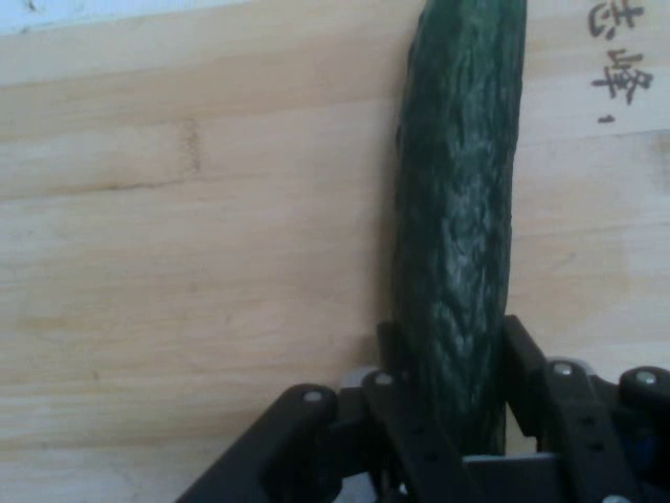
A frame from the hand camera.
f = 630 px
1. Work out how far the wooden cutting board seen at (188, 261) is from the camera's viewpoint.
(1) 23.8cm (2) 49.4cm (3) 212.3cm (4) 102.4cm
(1)
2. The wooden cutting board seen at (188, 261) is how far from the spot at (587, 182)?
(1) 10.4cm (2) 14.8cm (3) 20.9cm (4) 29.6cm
(2)
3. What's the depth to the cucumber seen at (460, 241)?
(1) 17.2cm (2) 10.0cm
(1)
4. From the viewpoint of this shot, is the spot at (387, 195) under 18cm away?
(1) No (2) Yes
(1)
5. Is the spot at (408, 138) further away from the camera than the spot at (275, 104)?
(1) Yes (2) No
(2)
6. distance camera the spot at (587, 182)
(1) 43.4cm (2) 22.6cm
(2)
